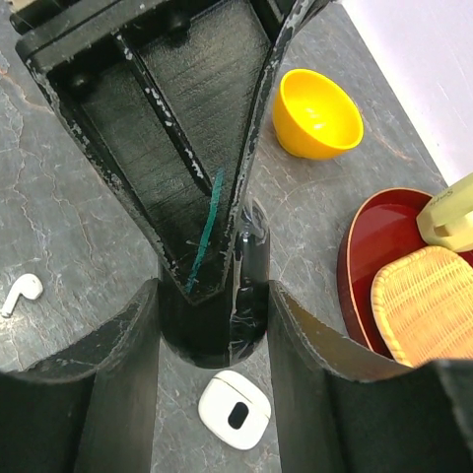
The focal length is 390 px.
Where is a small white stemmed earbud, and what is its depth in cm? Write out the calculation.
Position in the image: (28, 286)
Opposite edges: (4, 303), (38, 280)
Size in pixels = √((38 − 4)² + (303 − 280)²) = 41 px
Actual size ≈ 2.6 cm
Depth = focal length × actual size ÷ size in pixels = 390 × 2.6 ÷ 41 = 24.7 cm
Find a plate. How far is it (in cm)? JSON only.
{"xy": [382, 236], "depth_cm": 46.0}
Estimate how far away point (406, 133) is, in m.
0.60
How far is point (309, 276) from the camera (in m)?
0.39
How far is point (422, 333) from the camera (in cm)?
40.4
